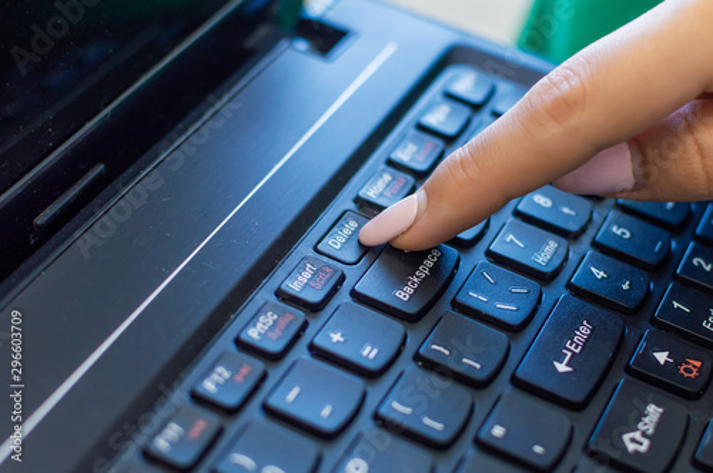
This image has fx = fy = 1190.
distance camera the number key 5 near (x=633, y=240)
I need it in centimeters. 23.4 cm
